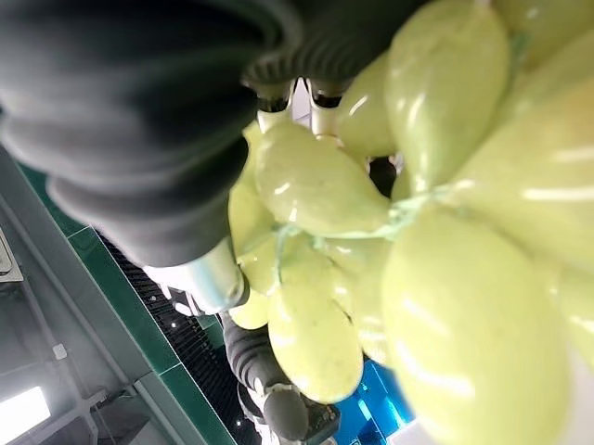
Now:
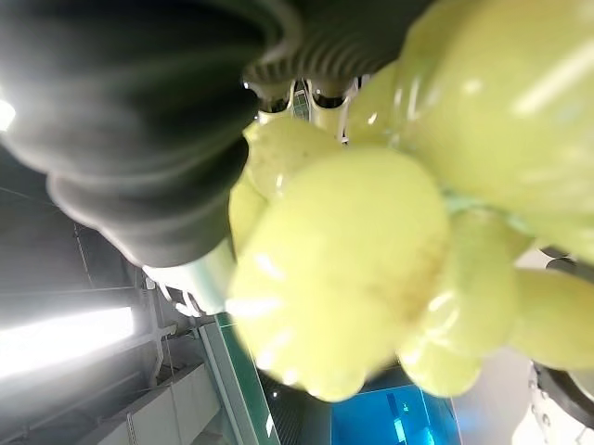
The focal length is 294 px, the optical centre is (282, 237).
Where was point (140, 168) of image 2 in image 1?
on the gripper
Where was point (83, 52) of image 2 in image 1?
on the gripper
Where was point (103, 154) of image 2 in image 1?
on the gripper
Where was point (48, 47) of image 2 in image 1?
on the gripper
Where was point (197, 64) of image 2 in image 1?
on the gripper
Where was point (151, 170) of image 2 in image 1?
on the gripper
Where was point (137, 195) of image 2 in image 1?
on the gripper
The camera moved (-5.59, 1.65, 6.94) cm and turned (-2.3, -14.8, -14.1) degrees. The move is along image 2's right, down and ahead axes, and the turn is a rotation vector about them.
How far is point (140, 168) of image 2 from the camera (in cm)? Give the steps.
In image 1: it moves with the camera, so can't triangulate
Depth ≈ 5.2 cm
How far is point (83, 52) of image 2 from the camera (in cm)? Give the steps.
In image 1: it moves with the camera, so can't triangulate
Depth ≈ 4.1 cm
